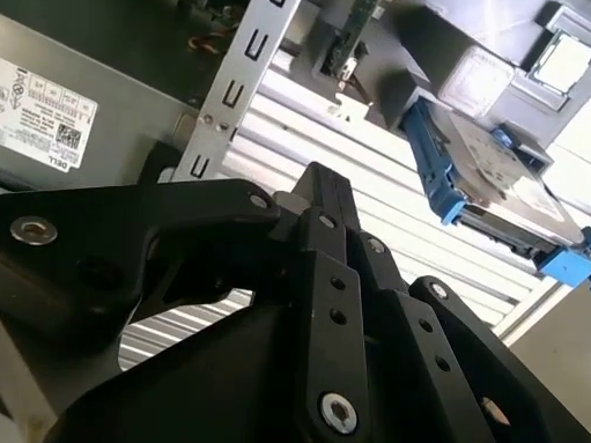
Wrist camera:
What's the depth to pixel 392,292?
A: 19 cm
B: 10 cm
B: 10 cm
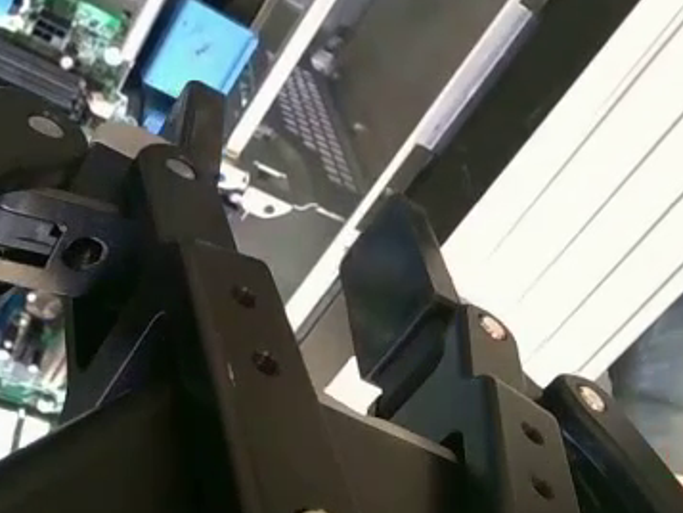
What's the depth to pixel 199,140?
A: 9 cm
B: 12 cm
B: 12 cm
